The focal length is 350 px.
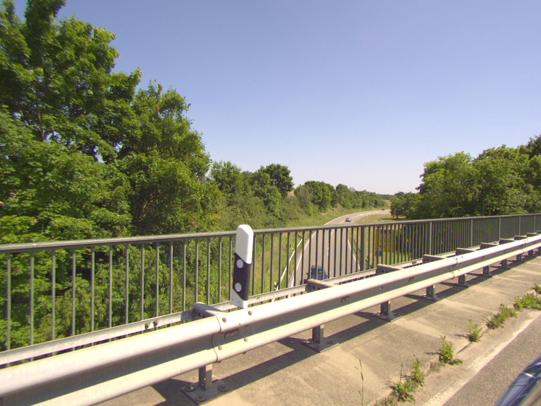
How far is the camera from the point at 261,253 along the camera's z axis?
44095mm

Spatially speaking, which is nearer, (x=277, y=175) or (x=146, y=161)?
(x=146, y=161)

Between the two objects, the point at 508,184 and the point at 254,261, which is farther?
the point at 254,261

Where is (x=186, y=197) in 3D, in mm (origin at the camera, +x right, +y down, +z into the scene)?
(-4760, -329, 19394)

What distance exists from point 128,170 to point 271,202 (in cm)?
4327

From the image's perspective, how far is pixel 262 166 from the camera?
74.9 meters

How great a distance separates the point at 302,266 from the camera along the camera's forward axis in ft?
139

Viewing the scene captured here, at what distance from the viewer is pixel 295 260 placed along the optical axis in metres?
45.7

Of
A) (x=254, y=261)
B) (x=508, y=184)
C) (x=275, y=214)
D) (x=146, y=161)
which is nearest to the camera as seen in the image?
(x=146, y=161)

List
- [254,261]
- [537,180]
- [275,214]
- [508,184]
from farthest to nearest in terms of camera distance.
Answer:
1. [275,214]
2. [254,261]
3. [537,180]
4. [508,184]

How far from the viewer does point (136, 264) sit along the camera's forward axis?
532 inches

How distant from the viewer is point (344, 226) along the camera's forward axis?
17.4 ft

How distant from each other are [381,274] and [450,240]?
111 ft

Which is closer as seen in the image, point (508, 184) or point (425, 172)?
point (508, 184)

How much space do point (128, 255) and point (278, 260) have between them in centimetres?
3295

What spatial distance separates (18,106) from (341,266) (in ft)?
124

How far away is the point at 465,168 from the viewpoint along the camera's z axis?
91.1 ft

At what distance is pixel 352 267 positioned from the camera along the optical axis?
146 ft

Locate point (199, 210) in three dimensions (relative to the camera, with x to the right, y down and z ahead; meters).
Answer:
(-3.46, 0.36, 16.84)

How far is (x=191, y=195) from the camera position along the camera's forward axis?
53.9ft

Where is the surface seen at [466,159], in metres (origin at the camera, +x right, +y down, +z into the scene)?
(16.66, -3.56, 30.88)

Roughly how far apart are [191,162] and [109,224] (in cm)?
601

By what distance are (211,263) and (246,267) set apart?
29.0 ft
